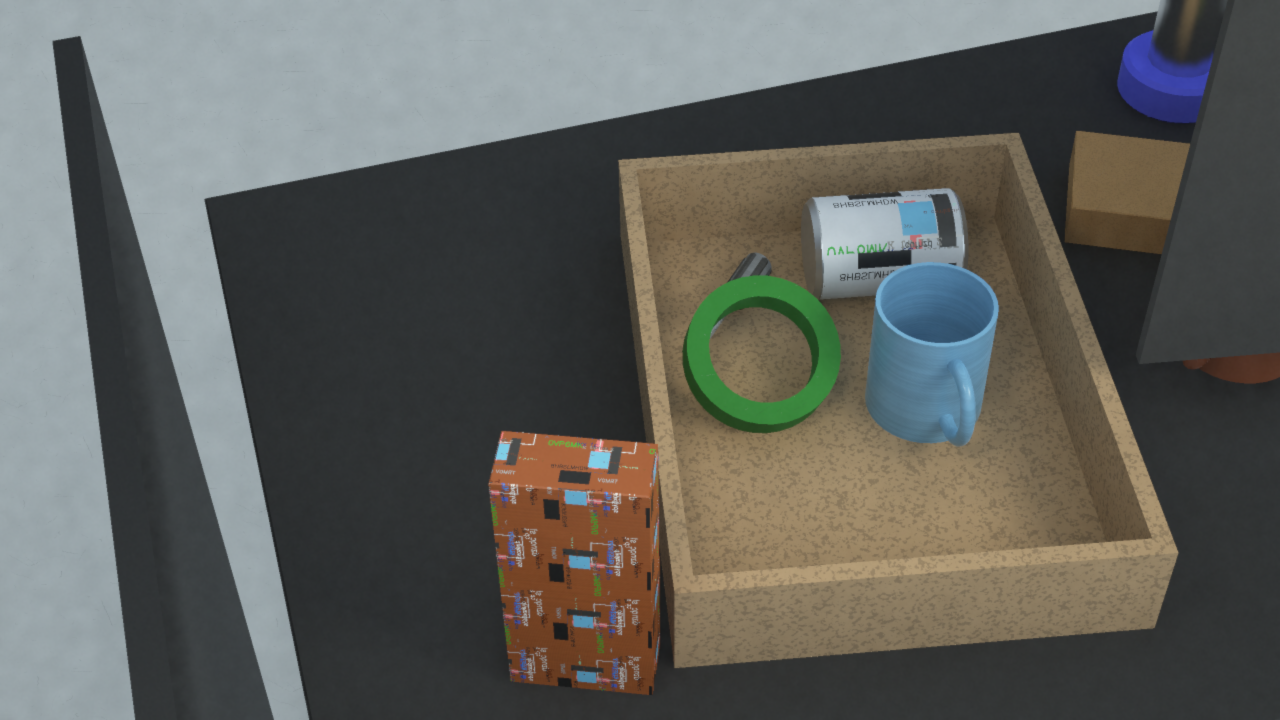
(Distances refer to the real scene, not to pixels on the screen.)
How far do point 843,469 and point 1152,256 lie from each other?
32.8cm

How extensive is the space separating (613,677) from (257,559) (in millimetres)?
1331

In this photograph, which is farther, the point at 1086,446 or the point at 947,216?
the point at 947,216

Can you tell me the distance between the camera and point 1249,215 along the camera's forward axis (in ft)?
3.482

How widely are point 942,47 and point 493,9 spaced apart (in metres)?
0.784

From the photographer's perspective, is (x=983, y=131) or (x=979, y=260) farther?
(x=983, y=131)

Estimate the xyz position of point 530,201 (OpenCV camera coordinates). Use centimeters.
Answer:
(-8.6, -12.4, 141.7)

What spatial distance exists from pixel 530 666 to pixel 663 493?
5.19 inches

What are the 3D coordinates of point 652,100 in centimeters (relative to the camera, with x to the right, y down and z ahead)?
(2.1, -42.9, 299.0)

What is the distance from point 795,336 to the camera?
1304 mm

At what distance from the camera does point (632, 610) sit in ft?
3.394

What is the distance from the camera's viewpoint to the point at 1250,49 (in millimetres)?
973

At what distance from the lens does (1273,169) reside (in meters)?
1.037

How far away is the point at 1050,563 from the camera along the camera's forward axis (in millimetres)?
1066

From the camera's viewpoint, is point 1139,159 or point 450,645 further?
point 1139,159

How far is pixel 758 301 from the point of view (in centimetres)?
125.2

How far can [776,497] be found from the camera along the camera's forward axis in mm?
1198

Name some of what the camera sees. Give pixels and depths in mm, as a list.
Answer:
- box (578, 560): 1008 mm
- mug (930, 373): 1182 mm
